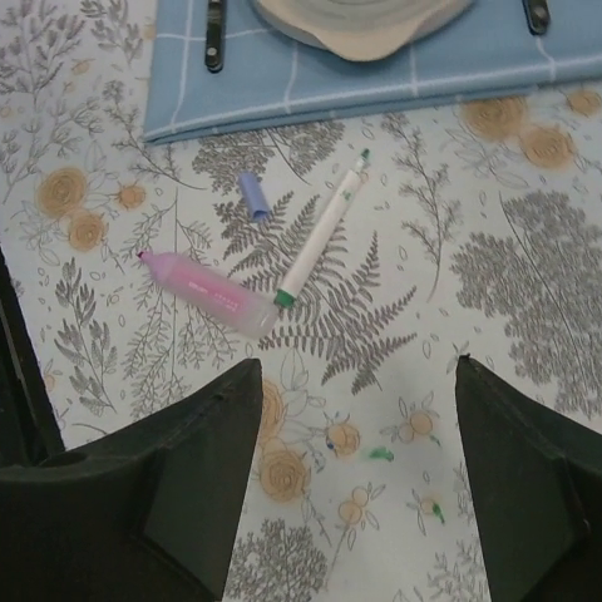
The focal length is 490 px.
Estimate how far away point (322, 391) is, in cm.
28.2
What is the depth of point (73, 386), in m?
0.307
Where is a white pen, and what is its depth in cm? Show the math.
Pixel: (341, 200)
Opposite edges: (280, 306), (368, 151)
Apparent span = sqrt((368 - 280)^2 + (306 - 151)^2) = 178 px
Physical span: about 11.3 cm
Depth = focal length * physical span / apparent span = 490 * 11.3 / 178 = 31.1 cm
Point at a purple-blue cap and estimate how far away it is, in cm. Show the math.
Pixel: (250, 184)
Opposite edges: (245, 172), (262, 218)
Apparent span = sqrt((262 - 245)^2 + (218 - 172)^2) = 49 px
Physical span: about 3.2 cm
Depth = focal length * physical span / apparent span = 490 * 3.2 / 49 = 32.0 cm
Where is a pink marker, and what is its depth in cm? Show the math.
Pixel: (243, 310)
Opposite edges: (197, 306), (215, 272)
Apparent span = sqrt((215 - 197)^2 + (306 - 272)^2) = 38 px
Physical span: about 2.3 cm
Depth = focal length * physical span / apparent span = 490 * 2.3 / 38 = 29.7 cm
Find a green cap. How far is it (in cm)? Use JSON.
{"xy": [285, 300], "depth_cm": 29.3}
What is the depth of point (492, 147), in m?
0.306
